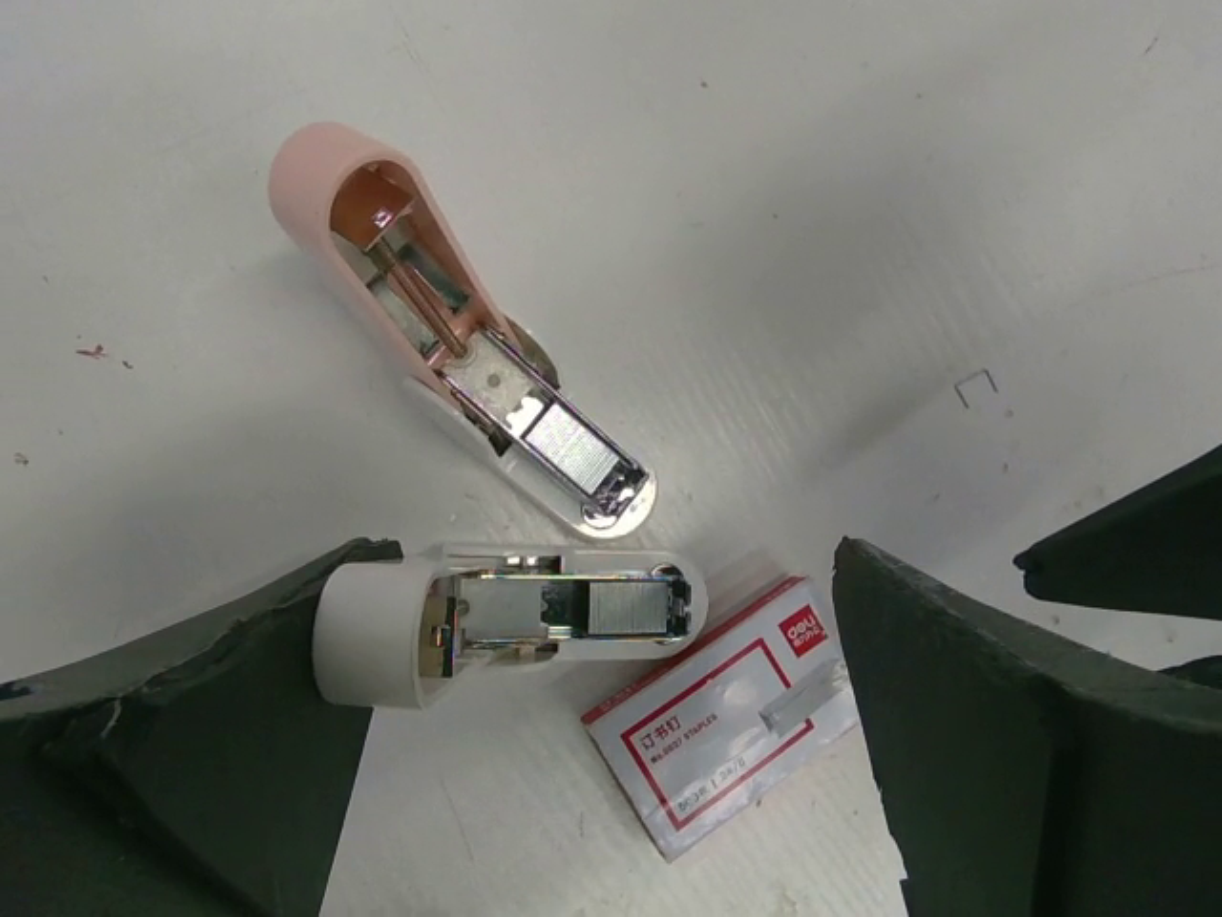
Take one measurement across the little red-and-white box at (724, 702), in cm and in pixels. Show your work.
True span ≈ 3.9 cm
Opposite edges: (690, 650), (778, 782)
Span in pixels = √((778 − 690)² + (782 − 650)²) = 159 px
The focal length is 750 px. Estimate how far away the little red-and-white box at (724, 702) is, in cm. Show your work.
Distance from the camera = focal length × true span ÷ span in pixels = 750 × 3.9 ÷ 159 = 18.4 cm
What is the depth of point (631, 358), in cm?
19.8
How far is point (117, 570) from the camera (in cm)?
16.6
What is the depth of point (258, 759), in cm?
9.4
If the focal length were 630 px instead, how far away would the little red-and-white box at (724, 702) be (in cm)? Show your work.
Distance from the camera = focal length × true span ÷ span in pixels = 630 × 3.9 ÷ 159 = 15.5 cm
